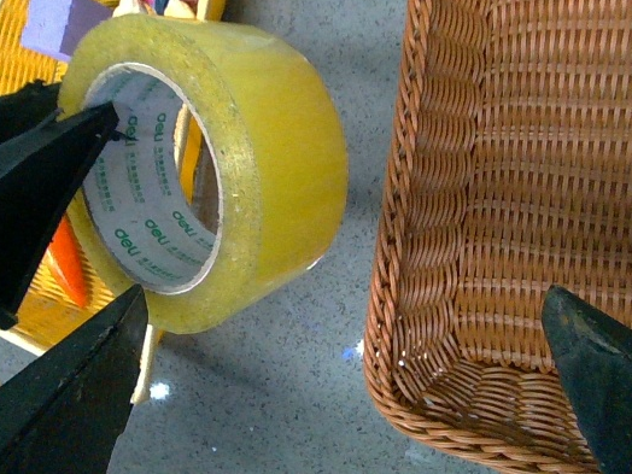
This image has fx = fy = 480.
[INFO] the tape located at (255, 97) lateral side: Left
[INFO] gripper-frame up/down to the tape located at (255, 97): 2 centimetres up
[INFO] the basket located at (533, 161) fingertip range: 23 centimetres
